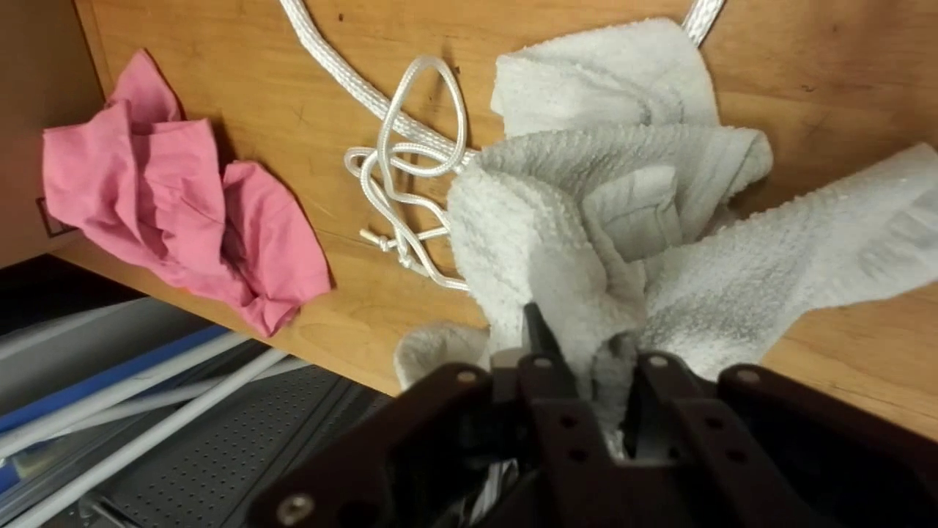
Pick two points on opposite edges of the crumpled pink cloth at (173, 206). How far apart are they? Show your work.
Physical size: about 23.3 cm
Edge pixels: (86, 122), (290, 319)
Apparent size = sqrt((290 - 86)^2 + (319 - 122)^2) = 284 px
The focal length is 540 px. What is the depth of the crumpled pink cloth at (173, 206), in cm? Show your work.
Depth = focal length * physical size / apparent size = 540 * 23.3 / 284 = 44.3 cm
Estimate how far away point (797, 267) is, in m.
0.199
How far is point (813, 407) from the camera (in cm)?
10.9
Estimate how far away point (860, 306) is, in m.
0.291
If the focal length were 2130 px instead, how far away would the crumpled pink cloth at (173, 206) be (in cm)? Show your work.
Depth = focal length * physical size / apparent size = 2130 * 23.3 / 284 = 174.8 cm
